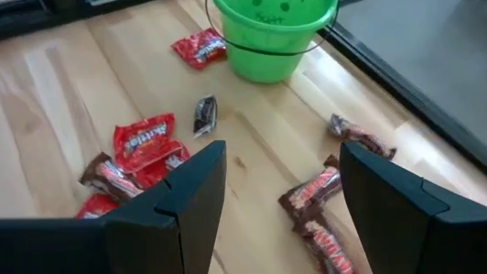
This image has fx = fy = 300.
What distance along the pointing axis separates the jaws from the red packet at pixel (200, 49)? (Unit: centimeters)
38.9 centimeters.

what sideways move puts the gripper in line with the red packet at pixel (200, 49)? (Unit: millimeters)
113 millimeters to the left.

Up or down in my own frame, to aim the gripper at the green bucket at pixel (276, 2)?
Up.

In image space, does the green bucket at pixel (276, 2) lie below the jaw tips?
No.

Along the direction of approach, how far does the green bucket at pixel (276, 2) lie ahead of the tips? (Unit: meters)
0.413 meters.

